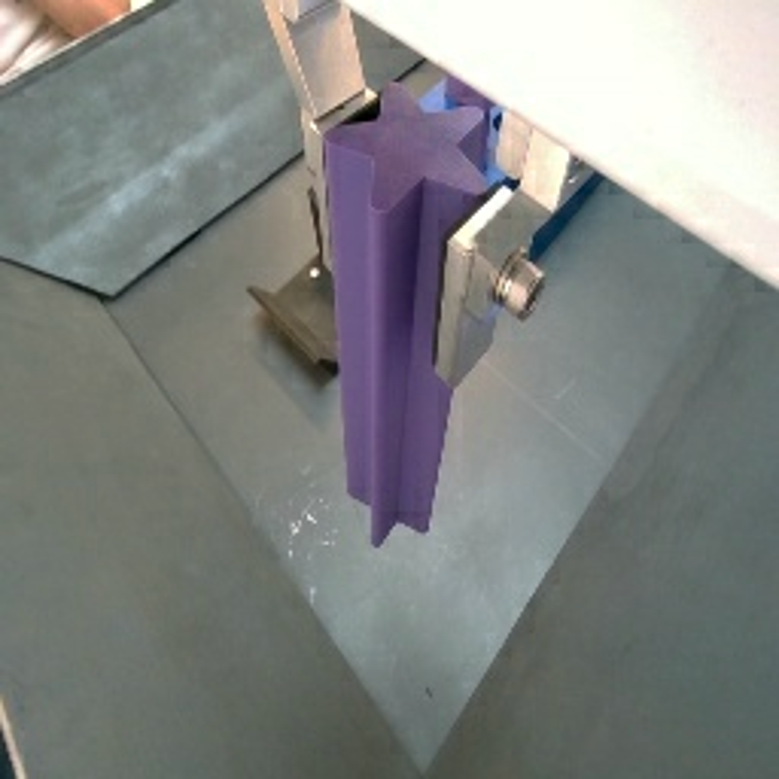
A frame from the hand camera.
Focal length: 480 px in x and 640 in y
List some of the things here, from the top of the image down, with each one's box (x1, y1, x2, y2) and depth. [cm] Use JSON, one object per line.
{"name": "blue plastic part", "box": [420, 79, 603, 262], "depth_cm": 63.4}
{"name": "black metal bracket", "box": [250, 189, 338, 374], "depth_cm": 54.0}

